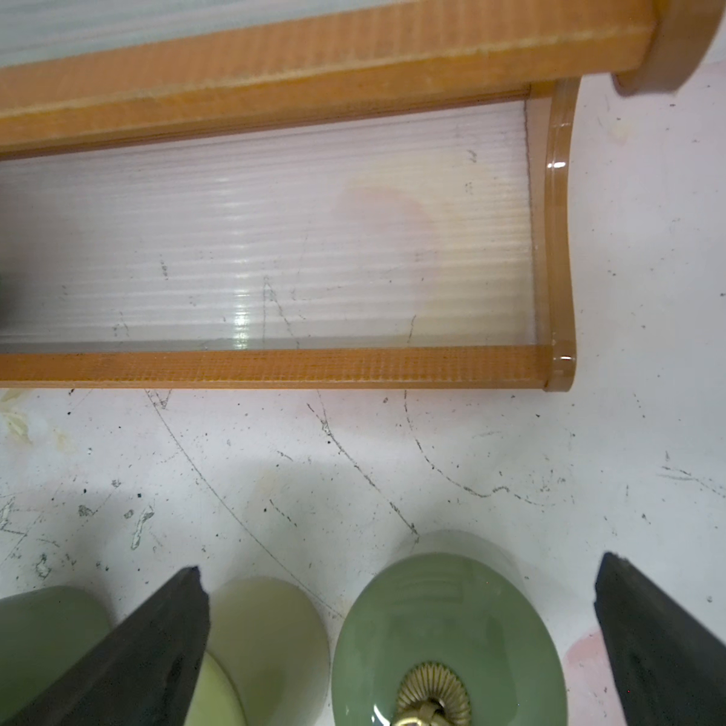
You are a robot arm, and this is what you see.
(1) How far does the hand need to go straight ahead to be even with the domed lid at column 438, row 611?
(a) 0.006 metres (b) 0.026 metres (c) 0.055 metres (d) 0.012 metres
Solution: (b) 0.026 metres
(2) In the gripper's frame, what's the up/down move from the current aim to the domed lid at column 438, row 611?
(a) down 0.048 metres (b) up 0.048 metres
Solution: (a) down 0.048 metres
(3) Which side of the fingers is the domed lid at column 438, row 611 on, and how far over?
Solution: right 0.013 metres
